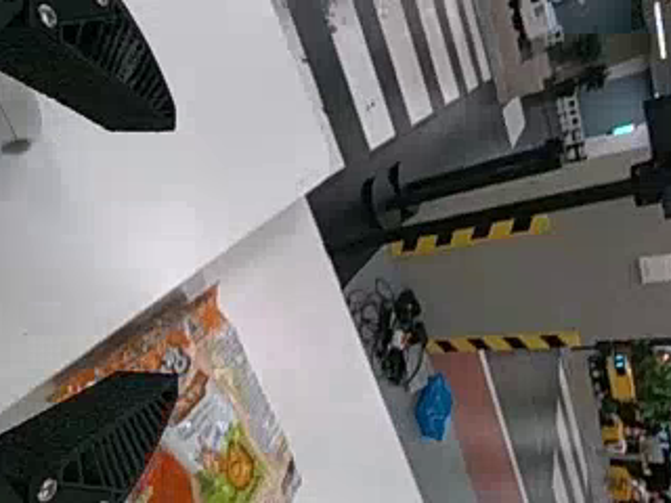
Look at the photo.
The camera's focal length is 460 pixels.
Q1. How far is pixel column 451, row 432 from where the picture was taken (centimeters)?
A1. 274.9 cm

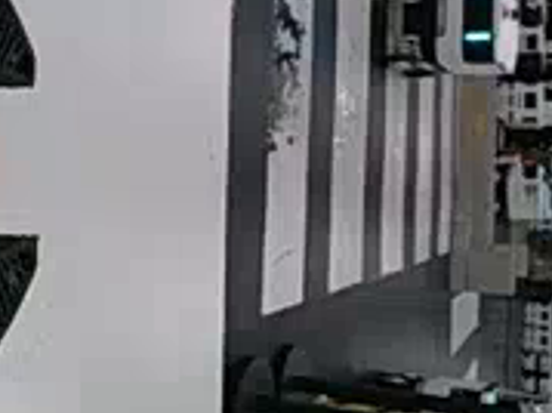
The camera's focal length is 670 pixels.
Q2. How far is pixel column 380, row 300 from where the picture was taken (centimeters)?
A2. 412.7 cm

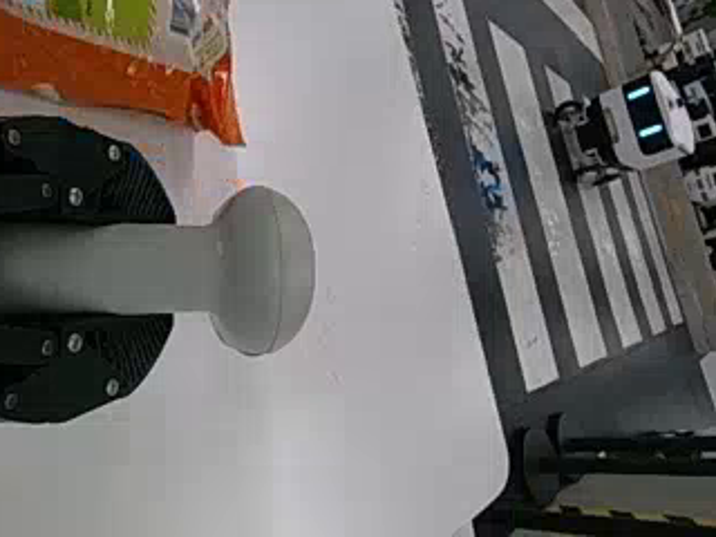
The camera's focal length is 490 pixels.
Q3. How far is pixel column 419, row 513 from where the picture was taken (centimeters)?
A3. 38.9 cm

